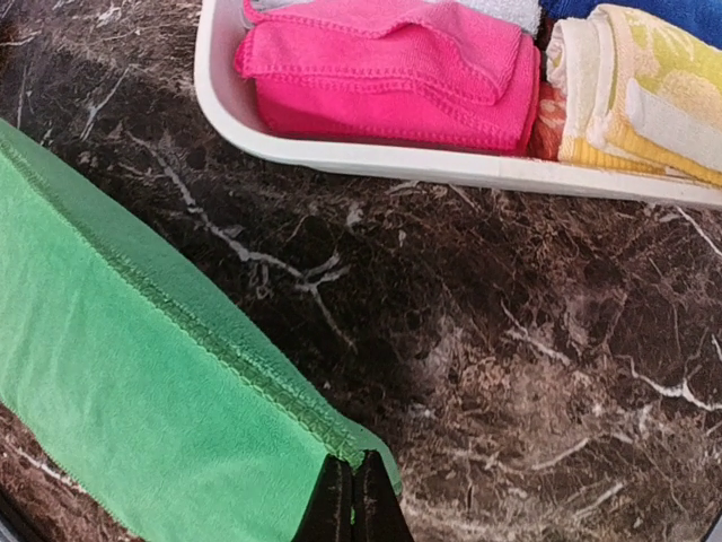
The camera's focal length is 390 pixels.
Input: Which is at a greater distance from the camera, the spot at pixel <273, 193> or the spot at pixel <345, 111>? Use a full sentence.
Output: Of the spot at pixel <273, 193> and the spot at pixel <345, 111>, the more remote from the camera is the spot at pixel <273, 193>.
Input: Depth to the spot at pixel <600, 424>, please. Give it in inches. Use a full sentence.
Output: Along the camera's viewing axis, the spot at pixel <600, 424> is 7.9in out.
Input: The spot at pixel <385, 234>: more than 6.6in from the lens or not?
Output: Yes
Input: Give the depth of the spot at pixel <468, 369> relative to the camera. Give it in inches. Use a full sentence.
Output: The camera's distance to the spot at pixel <468, 369> comes out to 8.3in.
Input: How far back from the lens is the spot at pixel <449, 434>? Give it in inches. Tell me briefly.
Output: The spot at pixel <449, 434> is at a depth of 8.2in.
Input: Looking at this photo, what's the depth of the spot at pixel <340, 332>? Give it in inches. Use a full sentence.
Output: The image puts the spot at pixel <340, 332> at a depth of 8.7in.
